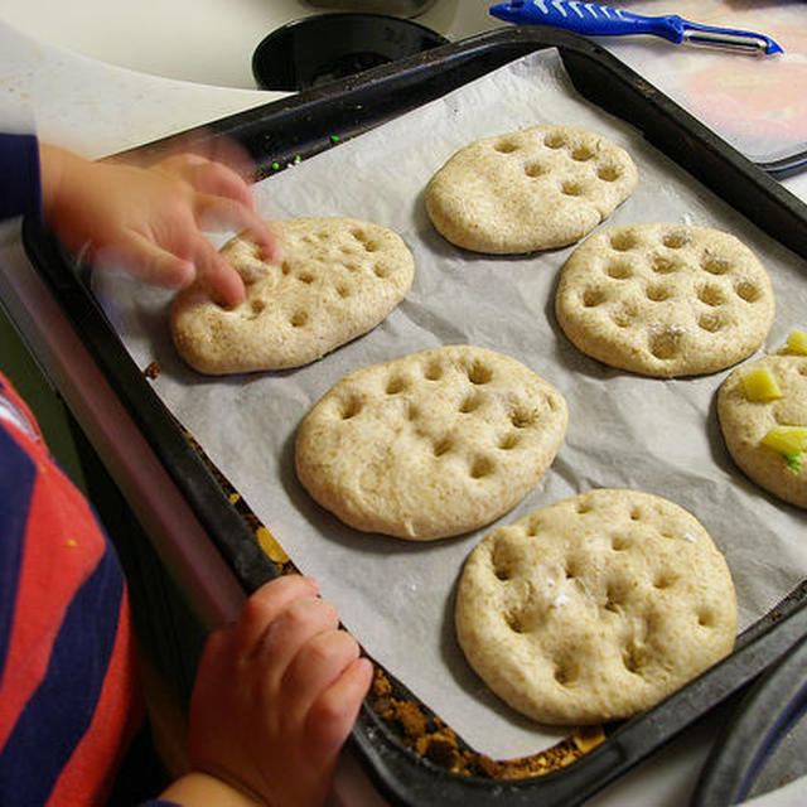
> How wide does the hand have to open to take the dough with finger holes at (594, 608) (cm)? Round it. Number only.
11
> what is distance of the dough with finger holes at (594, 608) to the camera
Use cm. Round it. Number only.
60
